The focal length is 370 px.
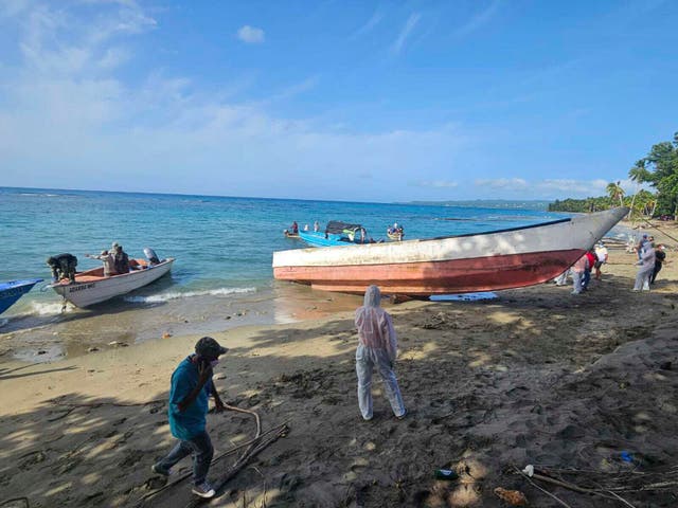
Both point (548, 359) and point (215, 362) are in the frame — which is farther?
point (548, 359)

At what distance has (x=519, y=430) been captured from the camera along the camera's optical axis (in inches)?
152

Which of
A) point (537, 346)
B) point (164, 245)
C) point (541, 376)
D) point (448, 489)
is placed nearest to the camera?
point (448, 489)

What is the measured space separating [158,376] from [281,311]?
5348mm

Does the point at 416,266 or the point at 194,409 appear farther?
the point at 416,266

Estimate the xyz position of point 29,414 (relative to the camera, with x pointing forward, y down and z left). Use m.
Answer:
(5.52, 2.40, 4.63)

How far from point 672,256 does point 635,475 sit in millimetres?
24003

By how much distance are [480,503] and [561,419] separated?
1.70m

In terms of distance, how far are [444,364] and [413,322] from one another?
2.80 meters

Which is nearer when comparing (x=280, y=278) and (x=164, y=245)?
(x=280, y=278)

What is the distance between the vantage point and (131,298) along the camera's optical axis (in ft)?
43.8

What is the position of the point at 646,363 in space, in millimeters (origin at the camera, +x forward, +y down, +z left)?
(5266, 1564, -4388)

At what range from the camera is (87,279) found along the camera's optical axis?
1265 centimetres

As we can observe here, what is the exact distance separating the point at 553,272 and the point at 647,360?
444 centimetres

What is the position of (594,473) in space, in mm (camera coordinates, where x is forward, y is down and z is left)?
(3096, 1843, -2145)

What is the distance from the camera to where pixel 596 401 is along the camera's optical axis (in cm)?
436

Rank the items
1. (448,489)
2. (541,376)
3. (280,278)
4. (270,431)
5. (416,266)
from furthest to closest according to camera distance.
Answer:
(280,278) → (416,266) → (541,376) → (270,431) → (448,489)

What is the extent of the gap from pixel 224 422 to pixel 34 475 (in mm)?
1981

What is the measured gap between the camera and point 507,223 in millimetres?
68625

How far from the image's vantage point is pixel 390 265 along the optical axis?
441 inches

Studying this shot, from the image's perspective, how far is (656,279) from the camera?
13914 millimetres

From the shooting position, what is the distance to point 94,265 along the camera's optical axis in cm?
1955

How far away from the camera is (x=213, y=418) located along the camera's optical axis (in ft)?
15.8
